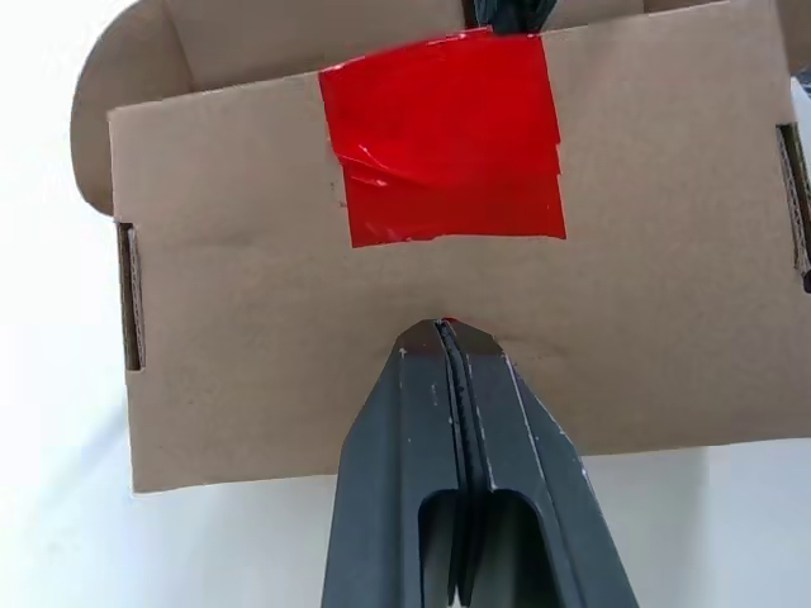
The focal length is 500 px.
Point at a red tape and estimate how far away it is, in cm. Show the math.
Pixel: (445, 138)
Opposite edges: (339, 164), (558, 127)
Span in pixels = sqrt((558 - 339)**2 + (164 - 127)**2) = 222 px
True span ~ 4.7 cm
Depth = focal length * true span / span in pixels = 500 * 4.7 / 222 = 10.6 cm
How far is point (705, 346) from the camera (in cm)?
10.0
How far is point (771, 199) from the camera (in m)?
0.100
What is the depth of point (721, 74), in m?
0.103
